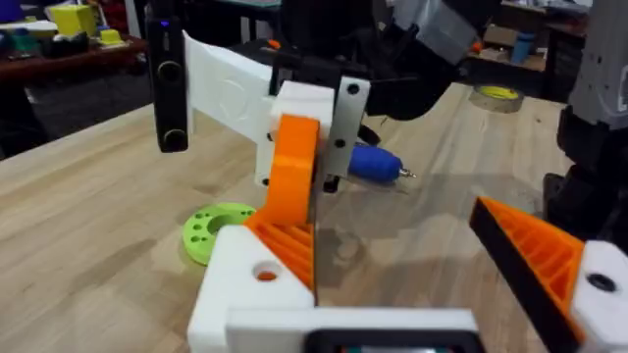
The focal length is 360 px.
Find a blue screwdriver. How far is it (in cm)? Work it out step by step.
Location: (372, 162)
Edges: (377, 183), (388, 151)
Apparent span = √((388 − 377)² + (183 − 151)²) = 34 px
Real span ≈ 4.8 cm
Depth = focal length × real span ÷ apparent span = 360 × 4.8 ÷ 34 = 50.8 cm
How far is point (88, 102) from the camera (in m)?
2.863
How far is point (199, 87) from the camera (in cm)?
29.8
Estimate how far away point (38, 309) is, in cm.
31.8
